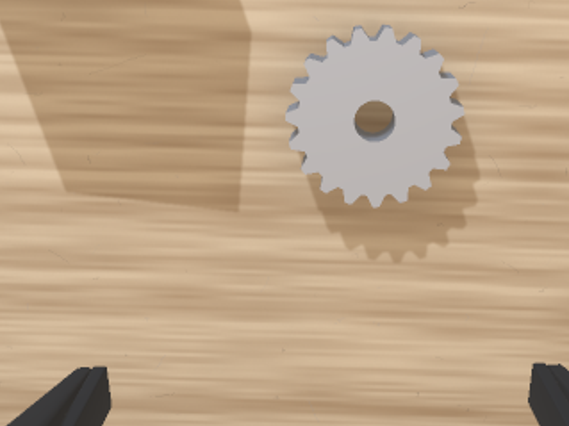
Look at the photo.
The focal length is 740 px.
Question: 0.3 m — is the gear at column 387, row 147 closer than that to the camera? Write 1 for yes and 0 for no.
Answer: 1

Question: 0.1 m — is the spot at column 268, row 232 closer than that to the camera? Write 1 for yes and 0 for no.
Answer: 0

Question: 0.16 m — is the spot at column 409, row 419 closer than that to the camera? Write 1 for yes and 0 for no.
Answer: 0

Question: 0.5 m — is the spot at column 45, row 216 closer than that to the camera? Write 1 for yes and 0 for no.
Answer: 1

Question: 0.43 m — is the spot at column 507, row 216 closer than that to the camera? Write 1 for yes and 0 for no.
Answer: 1

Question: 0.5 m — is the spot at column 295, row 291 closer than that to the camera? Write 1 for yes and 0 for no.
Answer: 1

